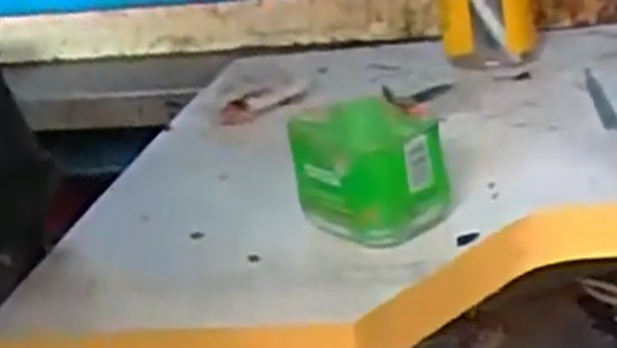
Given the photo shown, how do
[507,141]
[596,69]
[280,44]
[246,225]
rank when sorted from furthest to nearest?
[280,44], [596,69], [507,141], [246,225]

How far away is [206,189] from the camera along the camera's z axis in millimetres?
753

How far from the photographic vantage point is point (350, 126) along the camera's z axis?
620mm

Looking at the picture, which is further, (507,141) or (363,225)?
(507,141)

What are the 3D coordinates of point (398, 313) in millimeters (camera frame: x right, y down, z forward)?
(50, 77, 547)

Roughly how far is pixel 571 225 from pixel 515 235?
0.116 feet

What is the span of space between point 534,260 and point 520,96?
0.243 metres

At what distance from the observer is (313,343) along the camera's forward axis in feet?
1.774

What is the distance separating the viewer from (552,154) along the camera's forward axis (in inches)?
28.55

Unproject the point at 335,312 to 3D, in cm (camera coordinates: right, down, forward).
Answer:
(1.6, 8.2, 59.2)

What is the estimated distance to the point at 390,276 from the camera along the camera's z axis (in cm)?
57.6

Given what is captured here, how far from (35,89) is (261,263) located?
950 millimetres

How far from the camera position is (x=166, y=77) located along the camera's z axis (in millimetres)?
1434

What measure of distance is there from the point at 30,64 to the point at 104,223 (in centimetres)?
81.0

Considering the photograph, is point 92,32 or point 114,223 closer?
point 114,223

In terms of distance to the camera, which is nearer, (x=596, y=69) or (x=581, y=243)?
(x=581, y=243)

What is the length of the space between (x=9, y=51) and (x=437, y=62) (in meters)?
0.747

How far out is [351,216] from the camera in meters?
0.592

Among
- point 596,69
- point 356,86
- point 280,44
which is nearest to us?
point 596,69

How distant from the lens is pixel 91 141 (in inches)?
49.65

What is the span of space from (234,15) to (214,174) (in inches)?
21.87

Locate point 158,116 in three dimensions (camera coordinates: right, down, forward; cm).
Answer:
(-18.3, -7.0, 122.9)

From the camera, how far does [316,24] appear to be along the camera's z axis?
1.278 meters
